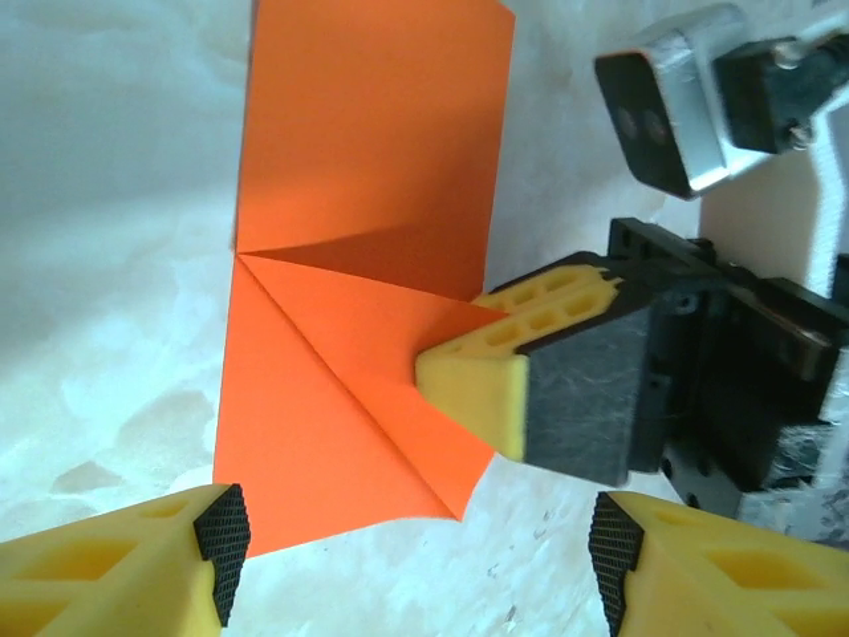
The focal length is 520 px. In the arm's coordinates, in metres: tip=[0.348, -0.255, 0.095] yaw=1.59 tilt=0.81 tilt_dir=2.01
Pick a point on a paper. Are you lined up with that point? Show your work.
Paper: at (372, 173)
Spot straight below the gripper: (231, 409)
Offset right in the picture ≈ 0.050 m
Offset up in the picture ≈ 0.070 m
Picture right, in the arm's axes = (cos(yaw), sin(yaw)) = (cos(1.59), sin(1.59)) = (-0.019, 1.000)
Picture up, in the arm's axes = (-sin(yaw), cos(yaw)) = (-1.000, -0.019)
Move = offset right × picture right + offset up × picture up = 0.050 × (-0.019, 1.000) + 0.070 × (-1.000, -0.019) = (-0.071, 0.049) m
Goal = tip + move = (0.348, -0.255) + (-0.071, 0.049) = (0.277, -0.206) m
Length of the move = √((-0.071)² + 0.049²) = 0.086 m
Lined up (within 0.02 m)? 0.086 ≥ 0.02, so no
